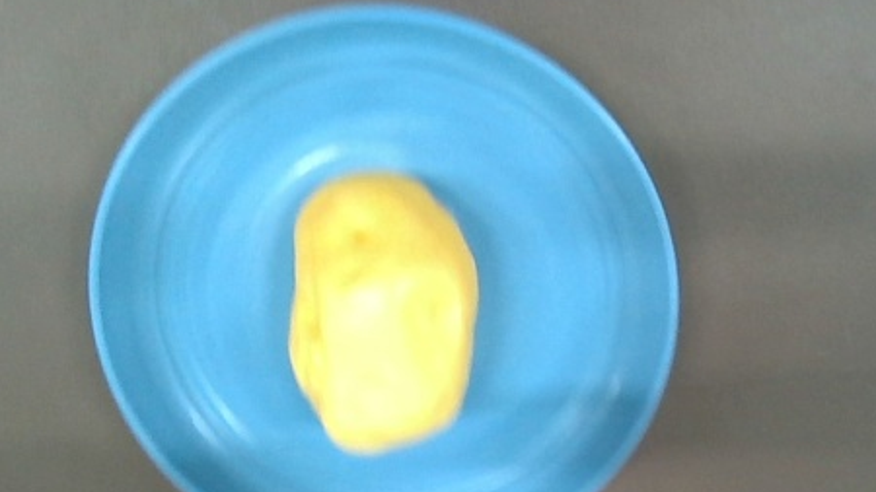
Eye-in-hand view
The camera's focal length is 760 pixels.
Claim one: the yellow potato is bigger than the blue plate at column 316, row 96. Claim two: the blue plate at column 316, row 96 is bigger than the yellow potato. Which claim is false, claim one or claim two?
claim one

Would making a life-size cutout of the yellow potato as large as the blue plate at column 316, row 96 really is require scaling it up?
yes

